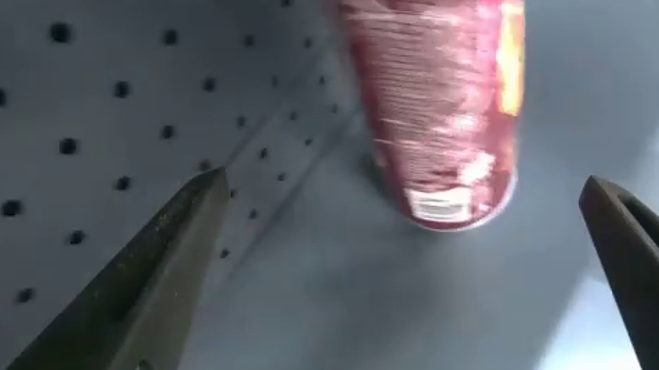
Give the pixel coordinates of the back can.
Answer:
(445, 84)

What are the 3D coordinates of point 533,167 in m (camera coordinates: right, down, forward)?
(0.104, -0.009, 0.221)

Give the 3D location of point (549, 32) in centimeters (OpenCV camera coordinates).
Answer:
(12.9, -9.0, 25.9)

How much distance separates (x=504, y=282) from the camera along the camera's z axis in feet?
0.66

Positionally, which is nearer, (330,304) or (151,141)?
(151,141)

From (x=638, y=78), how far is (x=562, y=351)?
0.500 feet

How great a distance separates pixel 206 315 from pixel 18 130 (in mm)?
128

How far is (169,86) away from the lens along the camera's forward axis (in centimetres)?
17.1

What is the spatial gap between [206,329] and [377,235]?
3.90 inches

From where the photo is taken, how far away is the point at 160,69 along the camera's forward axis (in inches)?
6.55

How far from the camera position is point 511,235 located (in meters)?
0.21

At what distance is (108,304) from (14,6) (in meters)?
0.09

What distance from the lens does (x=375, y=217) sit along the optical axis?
0.766ft

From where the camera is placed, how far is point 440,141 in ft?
0.50

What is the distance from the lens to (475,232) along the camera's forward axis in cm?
21.5

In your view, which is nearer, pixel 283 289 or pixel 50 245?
pixel 50 245

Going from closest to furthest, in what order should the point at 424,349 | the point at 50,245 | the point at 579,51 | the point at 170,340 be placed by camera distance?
the point at 170,340, the point at 50,245, the point at 424,349, the point at 579,51

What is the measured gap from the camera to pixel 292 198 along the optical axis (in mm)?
254
